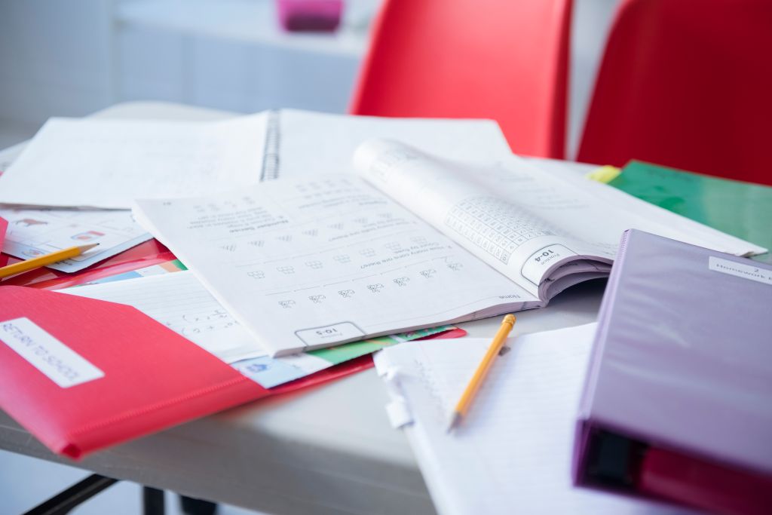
What is the real-world size of the open workbook near column 403, row 242 at its longest?
A) 242 mm
B) 58 mm
C) 496 mm
D) 118 mm
Answer: C
Find the true width of the yellow pencil near column 480, row 373. A rough figure will do.
Answer: 8 mm
How far is the yellow pencil near column 480, row 373 to the open workbook near column 403, row 242?
A) 361 mm
B) 219 mm
Answer: B
which one is more distant the open workbook near column 403, row 242 or the yellow pencil near column 480, row 373
A) the yellow pencil
B) the open workbook
Answer: B
